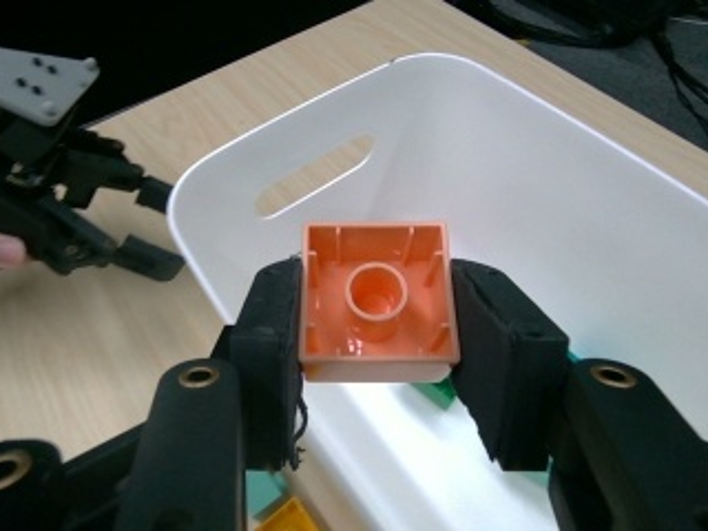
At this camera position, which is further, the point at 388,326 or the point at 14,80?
the point at 14,80

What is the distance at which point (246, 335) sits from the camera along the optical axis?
0.234 ft

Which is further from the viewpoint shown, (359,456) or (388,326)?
(359,456)

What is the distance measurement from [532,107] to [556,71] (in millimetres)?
300

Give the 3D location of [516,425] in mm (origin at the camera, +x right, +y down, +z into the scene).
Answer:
(25, 25, 76)

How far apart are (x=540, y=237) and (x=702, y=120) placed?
1.48 metres

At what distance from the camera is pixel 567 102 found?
46.6 cm

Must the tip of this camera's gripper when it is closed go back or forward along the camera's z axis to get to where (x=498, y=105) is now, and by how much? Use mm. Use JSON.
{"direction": "forward", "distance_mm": 143}

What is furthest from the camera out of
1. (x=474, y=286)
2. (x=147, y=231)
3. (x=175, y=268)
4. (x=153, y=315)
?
(x=147, y=231)

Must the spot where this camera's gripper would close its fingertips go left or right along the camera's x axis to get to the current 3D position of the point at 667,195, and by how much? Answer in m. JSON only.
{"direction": "right", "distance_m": 0.131}

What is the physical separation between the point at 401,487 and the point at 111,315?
232 mm

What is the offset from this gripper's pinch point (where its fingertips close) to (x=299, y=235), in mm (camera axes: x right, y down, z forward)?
(-38, -25, 189)

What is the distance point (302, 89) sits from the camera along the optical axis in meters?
0.48

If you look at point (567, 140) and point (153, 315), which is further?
point (153, 315)

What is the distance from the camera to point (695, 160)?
423mm

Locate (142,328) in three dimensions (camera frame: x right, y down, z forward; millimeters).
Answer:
(-150, 45, 334)

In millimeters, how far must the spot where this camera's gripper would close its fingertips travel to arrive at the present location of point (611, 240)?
185

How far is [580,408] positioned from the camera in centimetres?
6.6

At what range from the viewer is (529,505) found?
0.27 meters

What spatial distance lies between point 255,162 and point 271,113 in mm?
242

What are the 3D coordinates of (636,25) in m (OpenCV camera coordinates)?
(0.885, -0.755, 1.540)

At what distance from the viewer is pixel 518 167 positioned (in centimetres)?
26.9

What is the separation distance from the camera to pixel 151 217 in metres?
0.39

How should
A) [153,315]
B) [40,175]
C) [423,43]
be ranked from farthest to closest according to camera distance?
[423,43] > [153,315] > [40,175]

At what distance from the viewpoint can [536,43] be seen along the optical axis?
1.61 m

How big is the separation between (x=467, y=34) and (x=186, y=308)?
0.42 m

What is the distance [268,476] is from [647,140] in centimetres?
42.1
